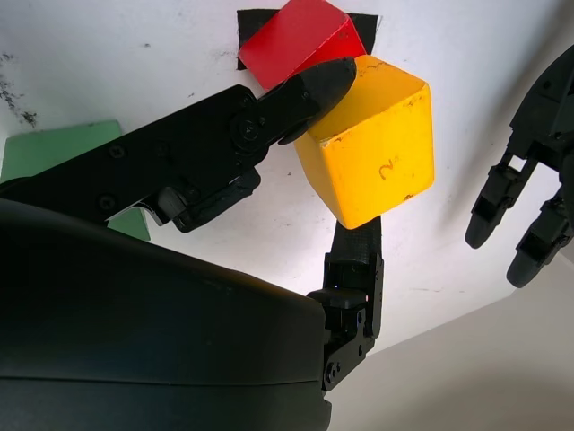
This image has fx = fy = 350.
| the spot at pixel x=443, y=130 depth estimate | 0.306 metres |
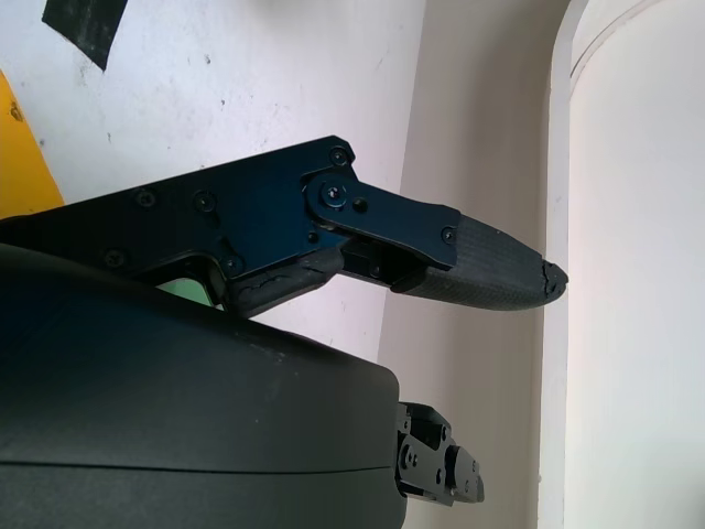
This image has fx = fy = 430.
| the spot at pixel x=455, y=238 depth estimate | 0.097 metres |
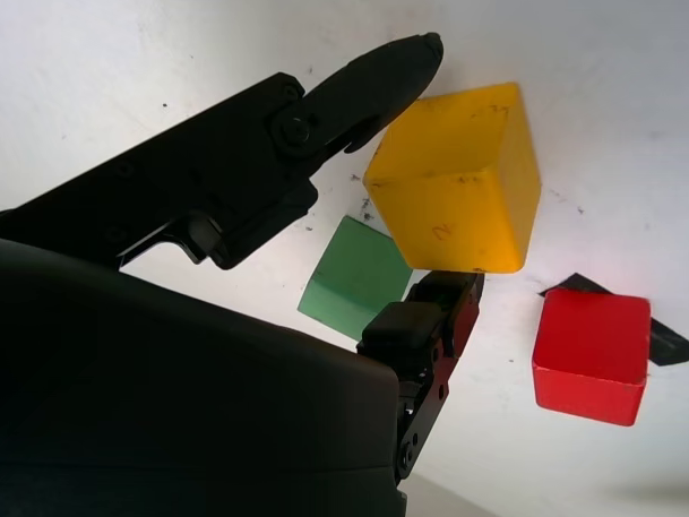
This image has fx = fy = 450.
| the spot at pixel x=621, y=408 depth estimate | 0.202 metres |
